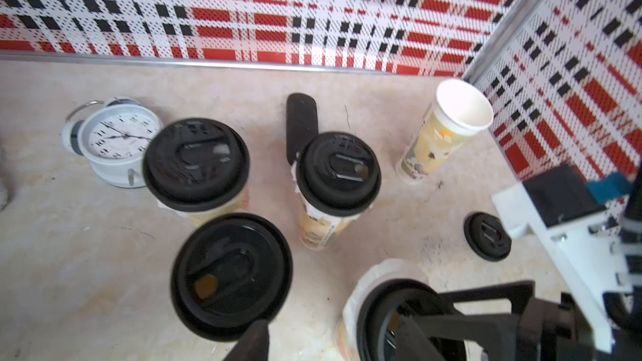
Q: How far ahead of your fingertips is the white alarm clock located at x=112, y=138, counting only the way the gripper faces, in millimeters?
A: Looks like 286 mm.
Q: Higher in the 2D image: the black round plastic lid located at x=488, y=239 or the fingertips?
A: In the 2D image, the black round plastic lid located at x=488, y=239 appears higher than the fingertips.
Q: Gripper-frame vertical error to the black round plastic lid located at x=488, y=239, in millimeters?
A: Move the gripper 175 mm down.
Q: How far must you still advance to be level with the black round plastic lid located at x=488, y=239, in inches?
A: It's 12 in.
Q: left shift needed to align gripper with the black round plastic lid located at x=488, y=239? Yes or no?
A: No
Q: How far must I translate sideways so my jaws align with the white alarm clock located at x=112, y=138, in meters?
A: About 0.32 m left.
